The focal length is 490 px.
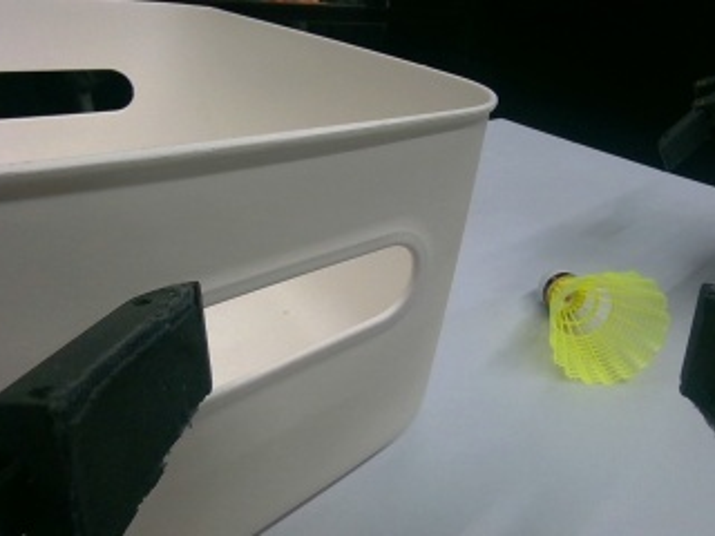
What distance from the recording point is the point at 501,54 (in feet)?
2.638

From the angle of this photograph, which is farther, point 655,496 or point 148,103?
point 148,103

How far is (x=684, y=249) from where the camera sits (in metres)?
0.392

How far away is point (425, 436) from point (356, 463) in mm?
37

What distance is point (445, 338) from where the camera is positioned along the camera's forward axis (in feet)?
0.916

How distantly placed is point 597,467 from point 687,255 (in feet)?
0.865

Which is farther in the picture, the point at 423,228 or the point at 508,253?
the point at 508,253

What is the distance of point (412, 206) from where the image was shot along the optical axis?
0.471 ft

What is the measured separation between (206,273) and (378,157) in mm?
51

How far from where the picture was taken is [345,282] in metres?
0.259

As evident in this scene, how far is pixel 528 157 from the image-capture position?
56.6 centimetres

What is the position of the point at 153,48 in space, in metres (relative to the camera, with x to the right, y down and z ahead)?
(-0.125, -0.136, 0.310)

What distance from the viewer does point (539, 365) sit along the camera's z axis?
0.264 metres

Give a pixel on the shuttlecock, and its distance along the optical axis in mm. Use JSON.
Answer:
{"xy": [608, 324], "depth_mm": 273}

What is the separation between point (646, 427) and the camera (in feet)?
0.745

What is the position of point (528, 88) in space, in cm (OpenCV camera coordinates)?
(28.1, -29.6, 77.2)

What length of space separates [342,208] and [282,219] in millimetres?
18

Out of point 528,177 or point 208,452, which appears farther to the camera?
point 528,177
